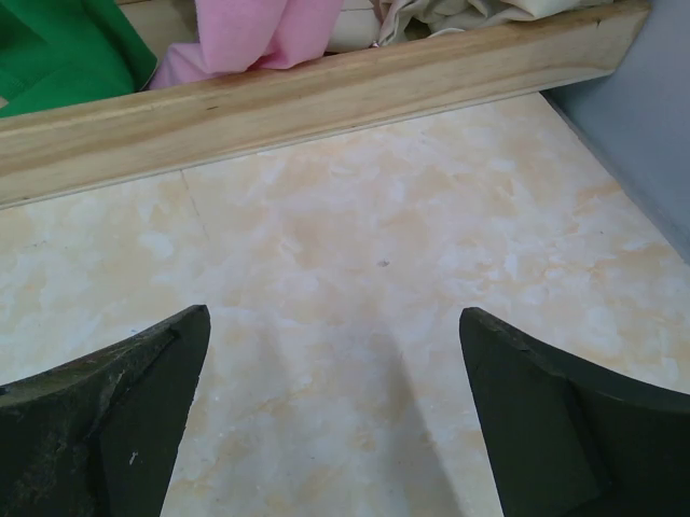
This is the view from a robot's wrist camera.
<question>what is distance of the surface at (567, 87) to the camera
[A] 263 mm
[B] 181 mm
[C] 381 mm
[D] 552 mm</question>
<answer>[C]</answer>
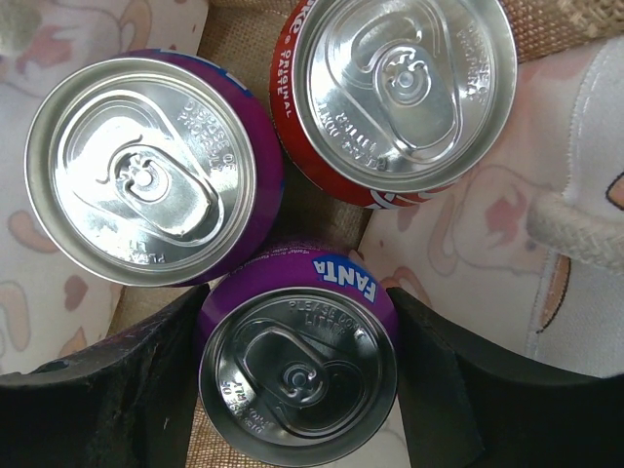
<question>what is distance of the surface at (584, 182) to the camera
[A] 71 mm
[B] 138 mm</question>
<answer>[A]</answer>
